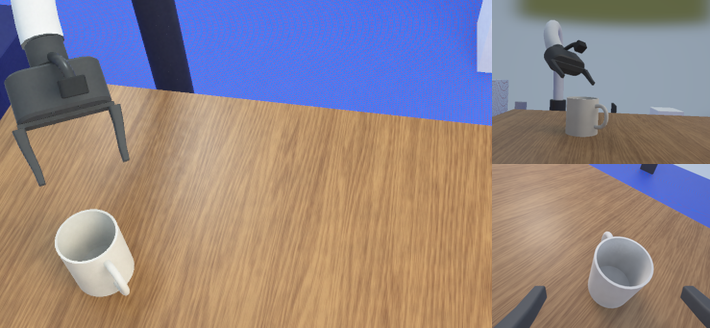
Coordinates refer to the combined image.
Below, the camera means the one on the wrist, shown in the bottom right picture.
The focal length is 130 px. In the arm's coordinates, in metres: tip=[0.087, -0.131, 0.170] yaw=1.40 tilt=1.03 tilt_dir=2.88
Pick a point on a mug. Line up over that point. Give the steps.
Mug: pixel (619, 269)
Going straight down, the gripper lands at: (592, 321)
Error right in the picture ~ 0.051 m
Error up in the picture ~ 0.093 m
Picture right, in the arm's axes = (cos(yaw), sin(yaw)) = (cos(1.40), sin(1.40)) = (0.170, 0.985)
Picture up, in the arm's axes = (-sin(yaw), cos(yaw)) = (-0.985, 0.170)
Move = error right * picture right + error up * picture up = 0.051 * (0.170, 0.985) + 0.093 * (-0.985, 0.170) = (-0.083, 0.066) m
Target = tip + move = (0.087, -0.131) + (-0.083, 0.066) = (0.004, -0.065) m
Length of the move = sqrt((-0.083)**2 + 0.066**2) = 0.106 m
Lined up before moving (within 0.02 m)? 0.106 >= 0.02, so no
